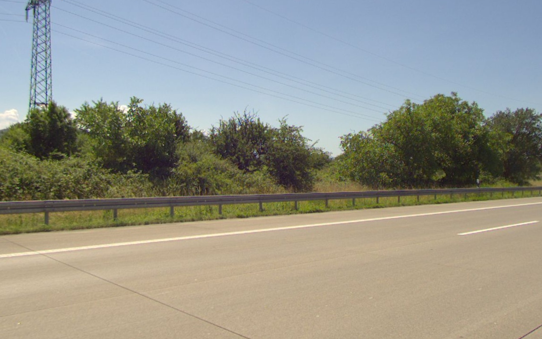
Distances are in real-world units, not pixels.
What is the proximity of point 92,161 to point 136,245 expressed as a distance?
53.6 feet

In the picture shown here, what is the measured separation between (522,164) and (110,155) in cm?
4979

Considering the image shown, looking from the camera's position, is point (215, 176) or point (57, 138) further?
point (57, 138)

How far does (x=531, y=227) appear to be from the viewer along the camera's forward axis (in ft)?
45.6

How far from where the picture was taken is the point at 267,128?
116 feet

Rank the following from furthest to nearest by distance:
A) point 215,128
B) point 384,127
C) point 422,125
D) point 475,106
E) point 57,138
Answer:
1. point 475,106
2. point 422,125
3. point 384,127
4. point 215,128
5. point 57,138

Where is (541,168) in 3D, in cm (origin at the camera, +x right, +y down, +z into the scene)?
(3859, -15, 7064)

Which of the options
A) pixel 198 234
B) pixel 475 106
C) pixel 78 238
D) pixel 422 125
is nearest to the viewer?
pixel 78 238

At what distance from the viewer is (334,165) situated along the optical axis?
50968 millimetres

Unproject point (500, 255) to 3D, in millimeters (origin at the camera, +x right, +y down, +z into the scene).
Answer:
(4183, 1525, 8964)

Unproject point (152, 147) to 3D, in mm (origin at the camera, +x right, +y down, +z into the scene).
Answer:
(-6647, -1175, 25836)

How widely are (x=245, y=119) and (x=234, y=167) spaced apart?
21.8 ft

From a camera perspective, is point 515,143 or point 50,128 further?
point 515,143

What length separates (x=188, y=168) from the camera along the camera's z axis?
24529mm

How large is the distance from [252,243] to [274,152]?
75.0ft

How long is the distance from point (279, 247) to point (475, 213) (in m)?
11.8

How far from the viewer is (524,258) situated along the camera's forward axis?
340 inches

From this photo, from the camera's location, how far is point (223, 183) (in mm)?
25292

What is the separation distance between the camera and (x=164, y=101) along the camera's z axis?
2684 cm

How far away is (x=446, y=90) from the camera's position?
43654 mm

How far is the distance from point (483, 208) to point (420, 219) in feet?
22.5

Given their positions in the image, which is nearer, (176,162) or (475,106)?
(176,162)

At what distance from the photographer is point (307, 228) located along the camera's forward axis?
42.1ft
